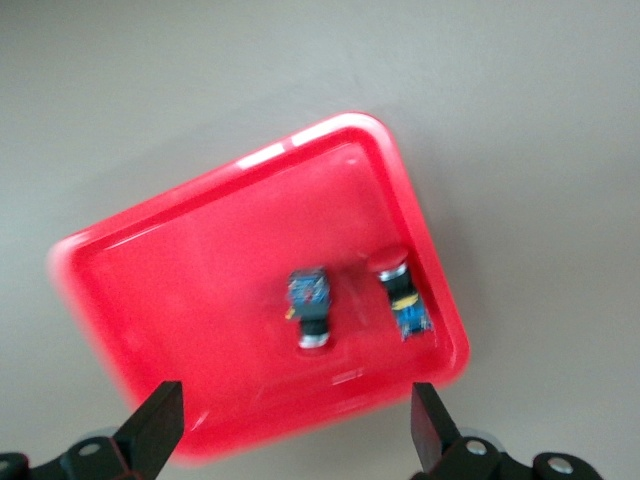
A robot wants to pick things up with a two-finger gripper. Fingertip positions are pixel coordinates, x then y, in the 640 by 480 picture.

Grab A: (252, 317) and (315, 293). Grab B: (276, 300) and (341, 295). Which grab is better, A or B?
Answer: B

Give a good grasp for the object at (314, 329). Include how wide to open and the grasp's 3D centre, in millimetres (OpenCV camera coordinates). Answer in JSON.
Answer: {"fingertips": [[277, 314], [340, 314]], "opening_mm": 62, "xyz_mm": [-14, 68, 380]}

